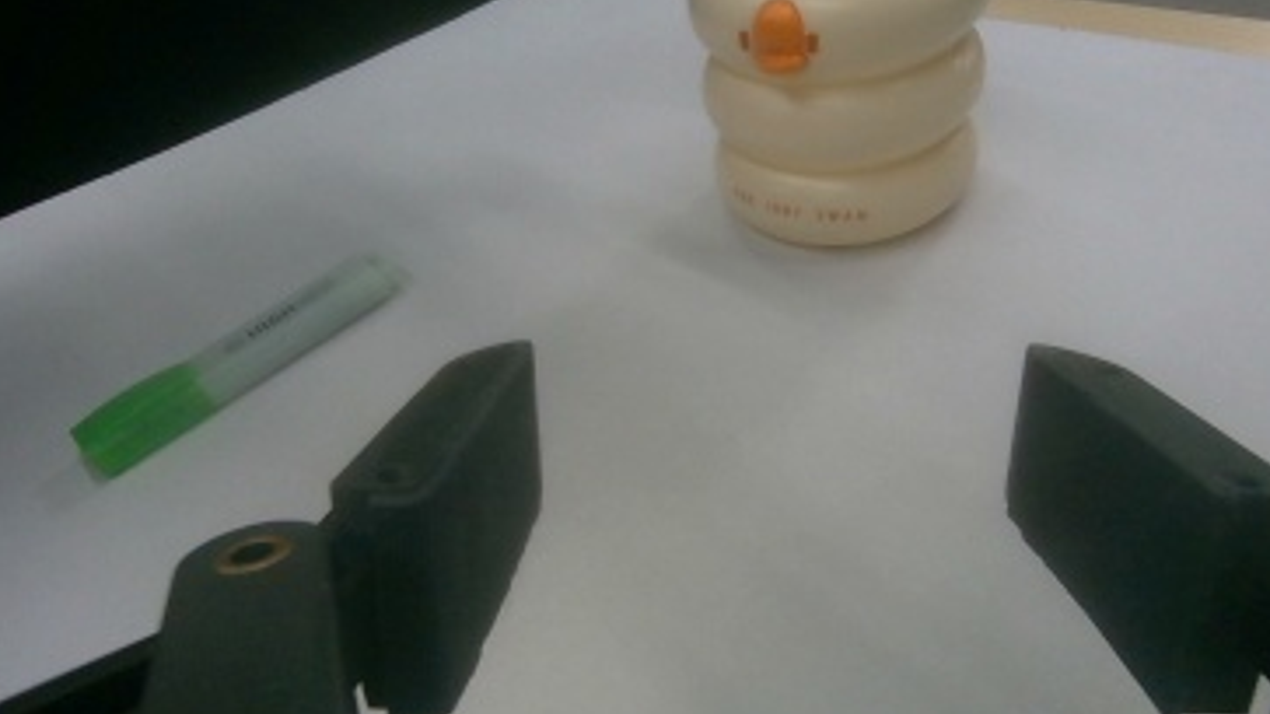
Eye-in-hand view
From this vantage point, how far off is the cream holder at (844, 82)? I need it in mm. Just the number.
241
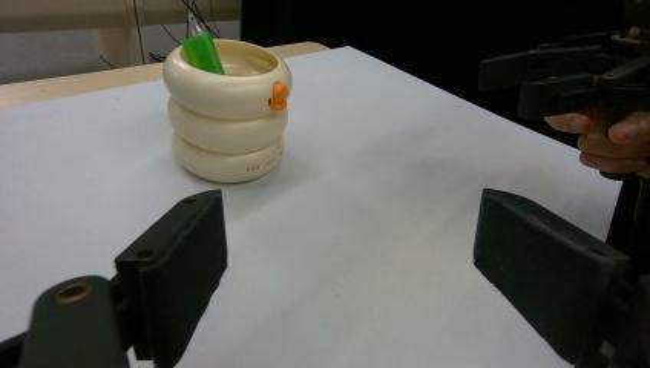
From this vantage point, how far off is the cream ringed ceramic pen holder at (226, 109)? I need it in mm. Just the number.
246
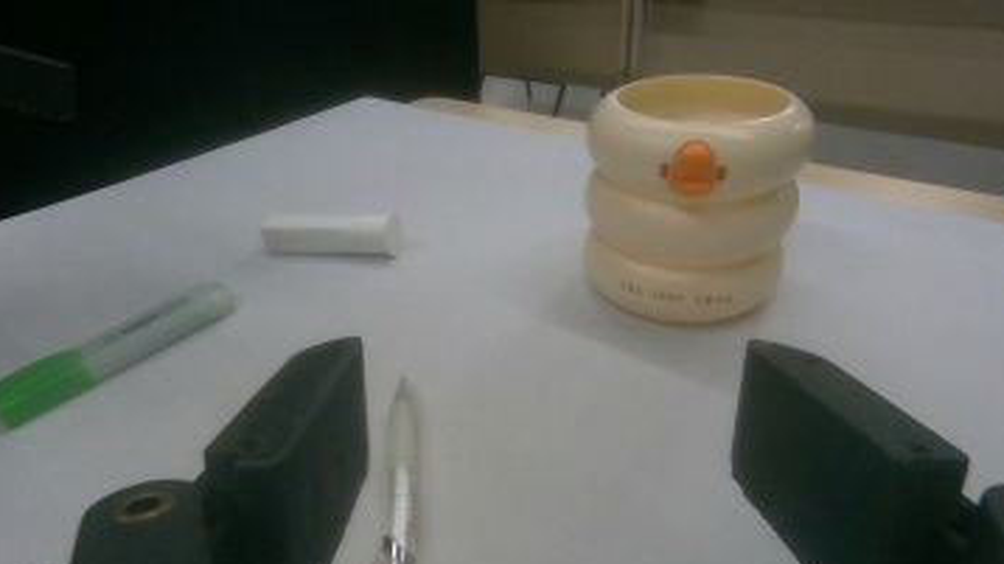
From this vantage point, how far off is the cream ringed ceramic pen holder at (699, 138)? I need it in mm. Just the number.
252
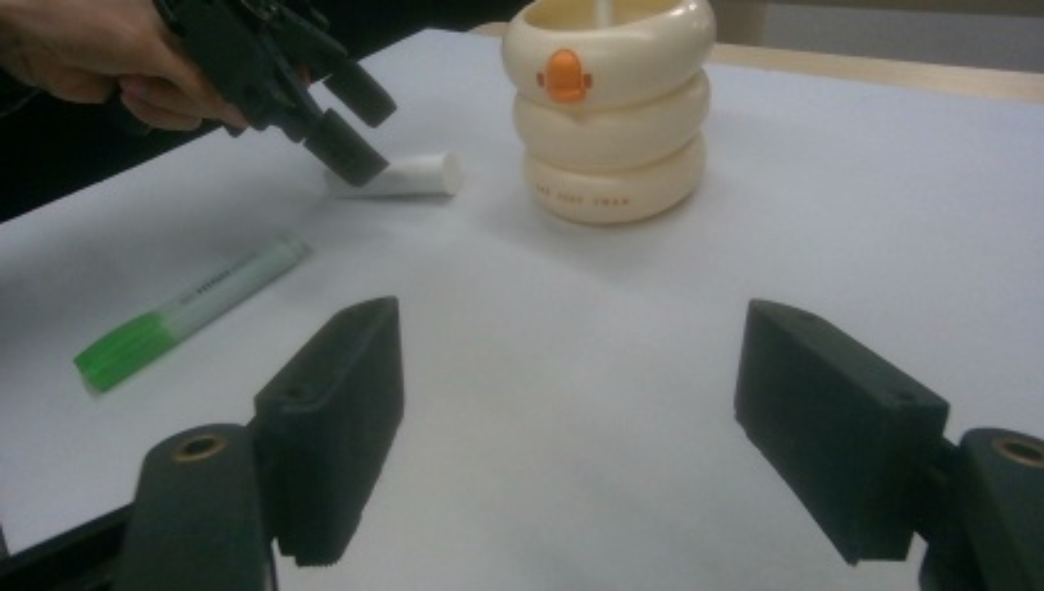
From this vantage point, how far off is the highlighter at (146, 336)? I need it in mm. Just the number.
268
